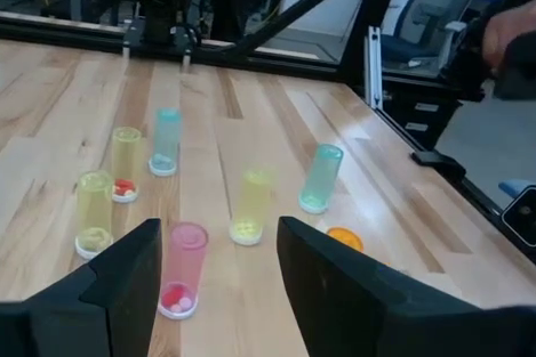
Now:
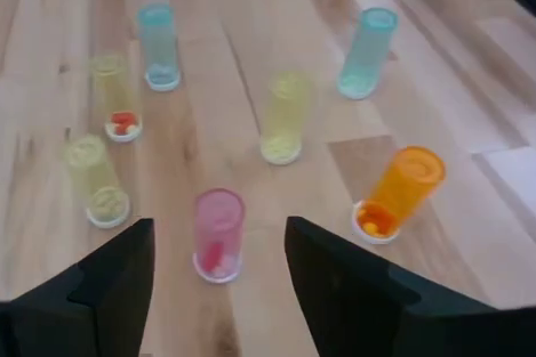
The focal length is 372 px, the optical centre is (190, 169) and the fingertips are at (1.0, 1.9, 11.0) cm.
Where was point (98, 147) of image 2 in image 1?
[107, 181]
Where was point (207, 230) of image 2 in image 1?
[177, 246]
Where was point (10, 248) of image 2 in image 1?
[1, 256]
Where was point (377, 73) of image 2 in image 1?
[330, 198]
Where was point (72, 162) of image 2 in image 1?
[84, 184]
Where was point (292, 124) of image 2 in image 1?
[256, 213]
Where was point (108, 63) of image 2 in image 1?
[128, 132]
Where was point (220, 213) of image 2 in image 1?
[189, 236]
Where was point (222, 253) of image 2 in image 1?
[181, 295]
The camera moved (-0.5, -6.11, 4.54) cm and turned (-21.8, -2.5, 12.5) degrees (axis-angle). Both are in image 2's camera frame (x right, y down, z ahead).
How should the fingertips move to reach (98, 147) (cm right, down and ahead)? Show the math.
Match in image 1: (107, 181)
Lens distortion: small
Corrected for the turn = (107, 181) rotated by (21.8, 2.5, -12.5) degrees = (109, 53)
Shift in y = 53 - 147 = -94 px
Pixels from centre = 53 - 169 = -116 px
Depth = (focal length * move down - pixels from centre * move ahead) / shift = (372 * (-6.11) - (-116) * 4.54) / (-94) = (-2272.92 - (-526.64)) / (-94) = -1746.28 / (-94) = 18.6 cm
Right of the camera = (x - centre x) * depth / focal length = (98 - 190) * 18.6 / 372 = -4.6 cm
Down from the camera = (y - centre y) * depth / focal length = (147 - 169) * 18.6 / 372 = -1.1 cm
From the fingertips = (right, down, depth) - fingertips = (-4.6, -1.1, 18.6) - (1.0, 1.9, 11.0) = (-5.6, -3.0, 7.6) cm
Between the fingers? no
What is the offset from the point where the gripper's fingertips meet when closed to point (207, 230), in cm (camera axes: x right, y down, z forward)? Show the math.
Match in image 1: (177, 246)
Lens distortion: small
Corrected for the turn = (177, 246) rotated by (21.8, 2.5, -12.5) degrees = (195, 103)
Shift in y = 103 - 230 = -127 px
Pixels from centre = 103 - 169 = -66 px
Depth = (focal length * move down - pixels from centre * move ahead) / shift = (372 * (-6.11) - (-66) * 4.54) / (-127) = (-2272.92 - (-299.64)) / (-127) = -1973.28 / (-127) = 15.5 cm
Right of the camera = (x - centre x) * depth / focal length = (207 - 190) * 15.5 / 372 = 0.7 cm
Down from the camera = (y - centre y) * depth / focal length = (230 - 169) * 15.5 / 372 = 2.5 cm
From the fingertips = (right, down, depth) - fingertips = (0.7, 2.5, 15.5) - (1.0, 1.9, 11.0) = (-0.3, 0.6, 4.5) cm
Between the fingers? no
